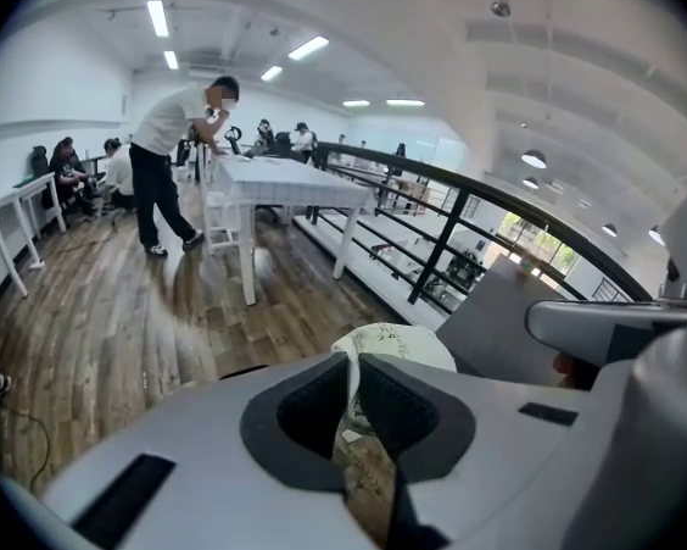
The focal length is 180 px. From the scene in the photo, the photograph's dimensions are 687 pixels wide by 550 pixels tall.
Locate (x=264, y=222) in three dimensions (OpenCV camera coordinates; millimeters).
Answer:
(-955, -626, 2095)

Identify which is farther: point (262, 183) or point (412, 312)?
point (412, 312)

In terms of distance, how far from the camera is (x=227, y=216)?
2.211 ft

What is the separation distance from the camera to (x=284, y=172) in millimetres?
987

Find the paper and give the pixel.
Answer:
[394, 345]

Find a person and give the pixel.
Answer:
[154,173]

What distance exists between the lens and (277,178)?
31.19 inches

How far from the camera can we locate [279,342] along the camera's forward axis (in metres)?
0.971

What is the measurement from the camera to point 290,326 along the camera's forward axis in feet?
3.516

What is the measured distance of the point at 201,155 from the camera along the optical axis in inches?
38.84

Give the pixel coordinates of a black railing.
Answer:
[470, 204]

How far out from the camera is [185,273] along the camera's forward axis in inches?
45.42

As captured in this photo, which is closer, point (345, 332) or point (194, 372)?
point (194, 372)

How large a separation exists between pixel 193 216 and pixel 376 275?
7.520 feet

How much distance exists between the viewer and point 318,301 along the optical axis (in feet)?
4.215

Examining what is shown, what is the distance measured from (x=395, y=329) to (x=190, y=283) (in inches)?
58.18

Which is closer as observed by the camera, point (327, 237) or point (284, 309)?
point (284, 309)

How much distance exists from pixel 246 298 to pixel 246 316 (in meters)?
0.113

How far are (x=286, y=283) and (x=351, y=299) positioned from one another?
1.638 feet

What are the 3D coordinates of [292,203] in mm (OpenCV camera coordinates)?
(-252, -353, 858)
